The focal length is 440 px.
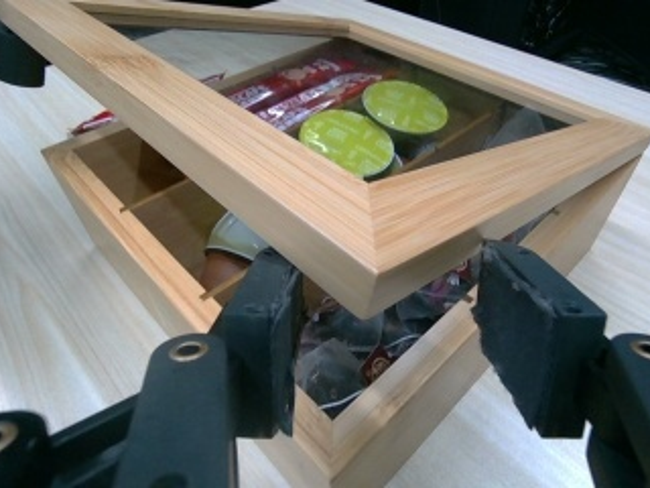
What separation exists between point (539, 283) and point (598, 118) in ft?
0.670

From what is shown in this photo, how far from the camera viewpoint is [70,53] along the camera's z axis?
0.512ft

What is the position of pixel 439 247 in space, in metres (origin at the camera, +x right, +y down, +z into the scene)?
(0.022, 0.001, 0.085)

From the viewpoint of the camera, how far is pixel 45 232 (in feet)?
1.010

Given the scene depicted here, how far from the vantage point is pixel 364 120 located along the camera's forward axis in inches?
10.01

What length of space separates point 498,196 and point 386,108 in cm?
16.6

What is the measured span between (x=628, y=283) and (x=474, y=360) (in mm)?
144

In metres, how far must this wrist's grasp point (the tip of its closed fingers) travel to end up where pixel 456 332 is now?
0.056

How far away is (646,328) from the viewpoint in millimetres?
233

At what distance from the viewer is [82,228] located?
31.0cm

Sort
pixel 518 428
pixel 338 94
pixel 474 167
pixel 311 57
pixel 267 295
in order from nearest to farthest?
1. pixel 267 295
2. pixel 474 167
3. pixel 518 428
4. pixel 338 94
5. pixel 311 57

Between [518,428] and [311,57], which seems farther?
[311,57]

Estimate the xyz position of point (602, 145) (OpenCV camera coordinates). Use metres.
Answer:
(0.121, -0.043, 0.184)

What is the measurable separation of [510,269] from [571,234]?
0.137m

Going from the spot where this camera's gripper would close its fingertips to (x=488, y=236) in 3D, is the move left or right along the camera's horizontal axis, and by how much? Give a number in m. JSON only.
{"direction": "right", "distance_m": 0.023}

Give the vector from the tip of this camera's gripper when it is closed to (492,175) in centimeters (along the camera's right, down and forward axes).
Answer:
(3.3, -2.6, 1.4)

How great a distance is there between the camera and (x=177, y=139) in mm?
106

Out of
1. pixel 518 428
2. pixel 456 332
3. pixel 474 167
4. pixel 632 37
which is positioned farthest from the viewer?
pixel 632 37

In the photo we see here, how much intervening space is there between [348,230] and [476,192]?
46 millimetres

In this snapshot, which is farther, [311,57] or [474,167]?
[311,57]

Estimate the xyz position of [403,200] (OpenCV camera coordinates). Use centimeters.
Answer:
(1.7, -0.9, 9.3)

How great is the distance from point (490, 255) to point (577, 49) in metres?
2.393

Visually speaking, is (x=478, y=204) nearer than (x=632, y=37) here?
Yes

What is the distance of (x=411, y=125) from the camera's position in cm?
25.1

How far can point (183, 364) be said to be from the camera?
0.062 metres

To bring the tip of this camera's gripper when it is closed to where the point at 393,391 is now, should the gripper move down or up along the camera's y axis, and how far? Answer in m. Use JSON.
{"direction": "down", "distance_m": 0.040}

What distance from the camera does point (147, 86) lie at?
134mm
